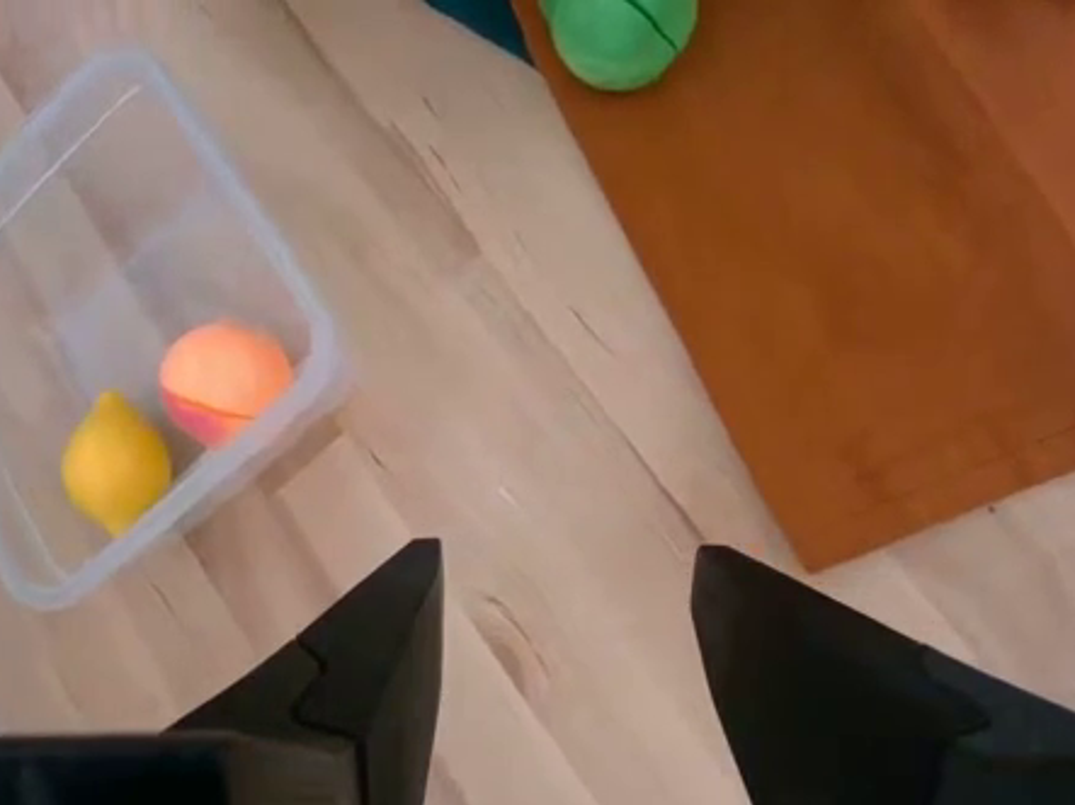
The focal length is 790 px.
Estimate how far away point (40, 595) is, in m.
0.293
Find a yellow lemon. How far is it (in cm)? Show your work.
Location: (117, 457)
Edge pixels: (74, 503), (151, 425)
Span in pixels = √((151 - 74)² + (503 - 425)²) = 110 px
Real span ≈ 4.4 cm
Distance = focal length × real span / span in pixels = 790 × 4.4 / 110 = 31.6 cm
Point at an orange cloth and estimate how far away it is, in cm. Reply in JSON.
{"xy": [933, 185], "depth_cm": 26.4}
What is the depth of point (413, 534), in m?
0.323
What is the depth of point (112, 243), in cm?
37.7
